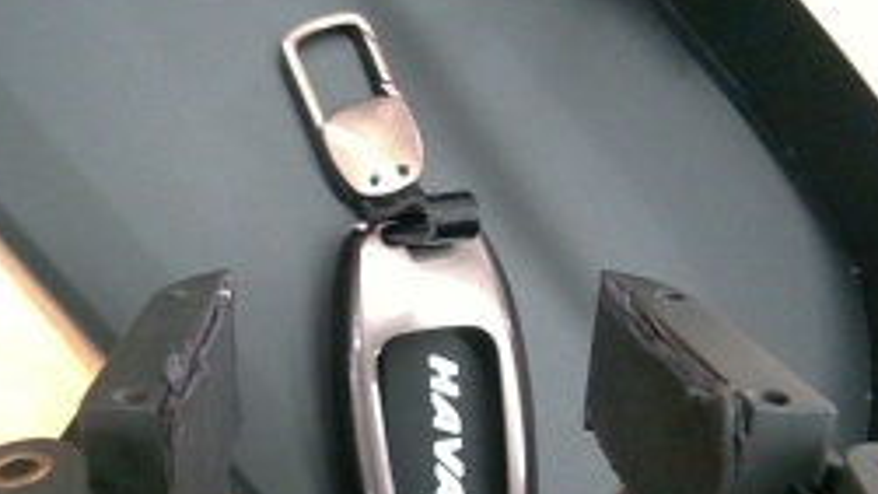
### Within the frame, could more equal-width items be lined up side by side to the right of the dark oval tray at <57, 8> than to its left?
Yes

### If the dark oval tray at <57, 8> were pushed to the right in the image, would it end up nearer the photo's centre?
Yes

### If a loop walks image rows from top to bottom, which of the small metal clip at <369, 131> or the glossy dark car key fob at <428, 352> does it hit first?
The small metal clip

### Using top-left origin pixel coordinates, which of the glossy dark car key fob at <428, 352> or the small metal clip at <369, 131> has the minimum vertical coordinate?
The small metal clip

